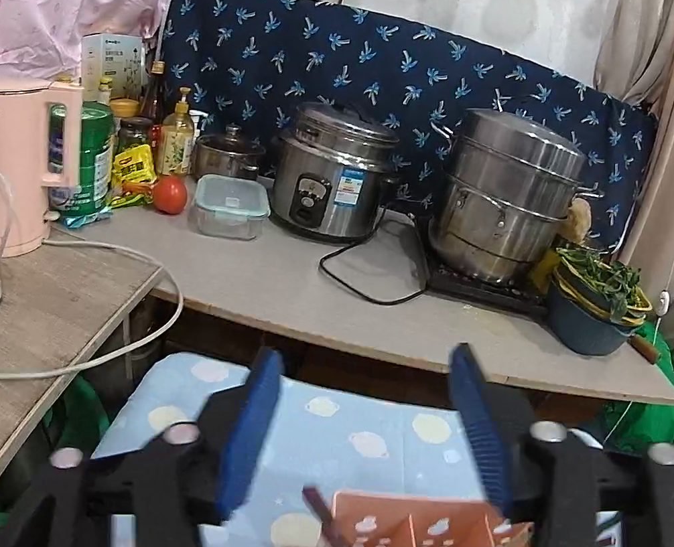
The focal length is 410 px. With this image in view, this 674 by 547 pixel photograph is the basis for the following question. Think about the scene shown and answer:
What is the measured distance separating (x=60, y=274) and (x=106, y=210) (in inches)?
9.46

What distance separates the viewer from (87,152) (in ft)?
1.912

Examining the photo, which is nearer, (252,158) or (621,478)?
(621,478)

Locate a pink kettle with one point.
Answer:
(22,166)

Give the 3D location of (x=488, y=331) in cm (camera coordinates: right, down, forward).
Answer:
(27.7, 10.9, 71.6)

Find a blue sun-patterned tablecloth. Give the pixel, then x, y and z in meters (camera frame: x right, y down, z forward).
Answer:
(364, 434), at (0.031, 0.200, 0.483)

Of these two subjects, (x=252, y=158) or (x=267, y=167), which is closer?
(x=252, y=158)

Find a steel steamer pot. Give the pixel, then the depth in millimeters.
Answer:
(504,199), 702 millimeters

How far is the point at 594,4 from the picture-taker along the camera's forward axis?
874 mm

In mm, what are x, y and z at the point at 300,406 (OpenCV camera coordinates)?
(-48, 170, 505)

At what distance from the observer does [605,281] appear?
25.80 inches

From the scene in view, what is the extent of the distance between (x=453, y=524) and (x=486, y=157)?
625 mm

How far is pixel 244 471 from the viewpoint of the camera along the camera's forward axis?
0.081 m

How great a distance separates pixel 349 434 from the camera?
1.572 ft

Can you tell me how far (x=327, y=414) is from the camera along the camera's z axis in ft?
1.651

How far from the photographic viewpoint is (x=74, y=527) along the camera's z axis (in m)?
0.051

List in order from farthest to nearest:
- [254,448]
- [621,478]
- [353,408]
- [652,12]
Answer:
[652,12]
[353,408]
[254,448]
[621,478]

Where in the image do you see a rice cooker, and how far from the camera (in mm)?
(330, 183), 792 mm

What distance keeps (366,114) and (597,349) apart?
0.789 metres

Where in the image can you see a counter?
(297, 280)

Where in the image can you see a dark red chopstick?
[327, 517]

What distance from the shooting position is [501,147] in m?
0.682

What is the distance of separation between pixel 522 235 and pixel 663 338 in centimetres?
90.8
